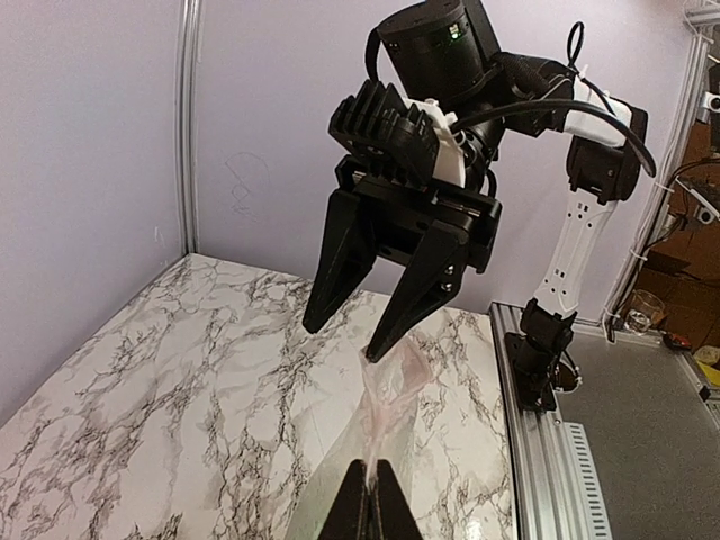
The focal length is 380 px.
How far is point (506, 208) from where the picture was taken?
2.363 feet

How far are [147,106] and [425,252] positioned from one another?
686 millimetres

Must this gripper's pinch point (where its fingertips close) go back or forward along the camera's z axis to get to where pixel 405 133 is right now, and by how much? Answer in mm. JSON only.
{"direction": "forward", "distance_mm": 40}

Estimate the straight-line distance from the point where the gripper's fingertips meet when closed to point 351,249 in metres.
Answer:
0.144

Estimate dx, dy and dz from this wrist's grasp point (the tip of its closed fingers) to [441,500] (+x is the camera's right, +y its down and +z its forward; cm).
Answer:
(8.9, 21.8, 31.0)

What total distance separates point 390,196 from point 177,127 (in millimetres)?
715

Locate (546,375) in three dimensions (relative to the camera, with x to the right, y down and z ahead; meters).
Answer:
(0.308, 0.168, 0.591)

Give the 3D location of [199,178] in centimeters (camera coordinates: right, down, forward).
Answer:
(-38.1, -22.5, 78.7)

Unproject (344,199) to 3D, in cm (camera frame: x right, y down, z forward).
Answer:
(-1.2, -4.3, 20.8)

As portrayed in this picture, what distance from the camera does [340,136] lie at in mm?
146

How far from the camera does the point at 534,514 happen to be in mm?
384

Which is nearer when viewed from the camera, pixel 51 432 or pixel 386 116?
pixel 386 116

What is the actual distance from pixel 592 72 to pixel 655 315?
60.3 cm

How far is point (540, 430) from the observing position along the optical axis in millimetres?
510

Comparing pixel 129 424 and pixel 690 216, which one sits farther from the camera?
pixel 690 216

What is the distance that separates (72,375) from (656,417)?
1.013 metres

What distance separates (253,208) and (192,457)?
547 mm

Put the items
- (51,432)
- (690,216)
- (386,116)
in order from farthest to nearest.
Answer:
(690,216) → (51,432) → (386,116)

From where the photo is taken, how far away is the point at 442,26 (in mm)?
181

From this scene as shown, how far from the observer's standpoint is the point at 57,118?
40.3cm

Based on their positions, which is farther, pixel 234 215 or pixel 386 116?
pixel 234 215

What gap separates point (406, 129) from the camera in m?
0.132

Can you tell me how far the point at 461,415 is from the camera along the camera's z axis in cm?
53.0

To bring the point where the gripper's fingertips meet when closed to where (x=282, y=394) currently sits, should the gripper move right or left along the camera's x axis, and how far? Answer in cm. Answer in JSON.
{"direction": "left", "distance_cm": 12.4}

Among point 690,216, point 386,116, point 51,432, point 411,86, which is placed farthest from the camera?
point 690,216

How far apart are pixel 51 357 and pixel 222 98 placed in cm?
59.5

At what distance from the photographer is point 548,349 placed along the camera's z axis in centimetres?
55.7
